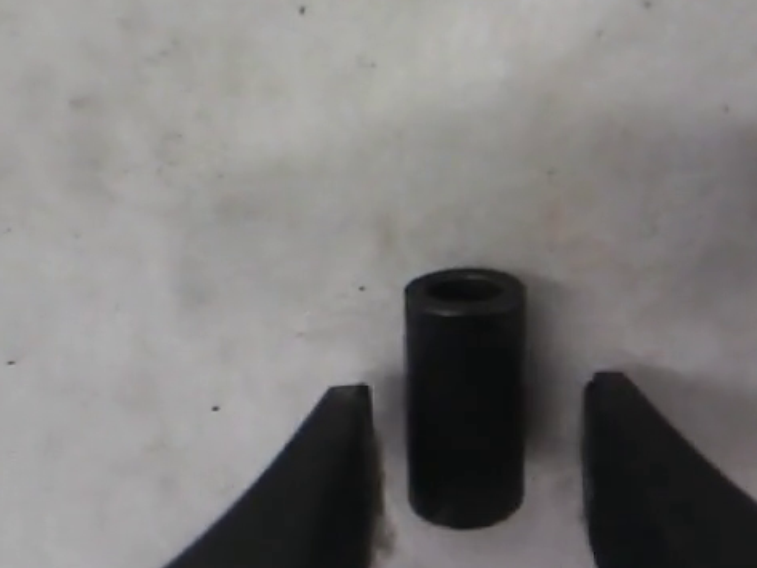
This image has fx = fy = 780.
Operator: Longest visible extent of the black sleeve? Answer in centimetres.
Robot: Approximately 4 centimetres.
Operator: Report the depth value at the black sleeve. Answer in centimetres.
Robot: Approximately 10 centimetres.
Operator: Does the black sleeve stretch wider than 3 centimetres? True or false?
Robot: False
